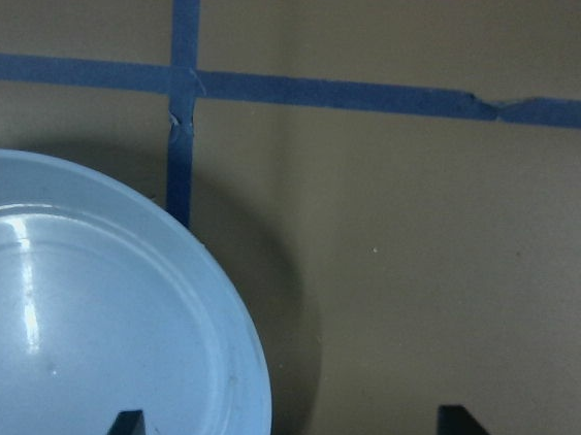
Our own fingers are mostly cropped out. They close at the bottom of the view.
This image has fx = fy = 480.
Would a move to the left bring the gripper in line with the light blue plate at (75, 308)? Yes
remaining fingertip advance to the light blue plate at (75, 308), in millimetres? 50
